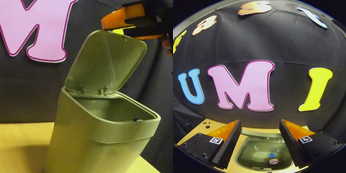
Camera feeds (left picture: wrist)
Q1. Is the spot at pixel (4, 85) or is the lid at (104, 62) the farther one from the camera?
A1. spot at pixel (4, 85)

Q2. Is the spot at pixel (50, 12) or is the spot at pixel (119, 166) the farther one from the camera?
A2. spot at pixel (50, 12)

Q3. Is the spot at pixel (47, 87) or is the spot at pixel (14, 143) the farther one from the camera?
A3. spot at pixel (47, 87)

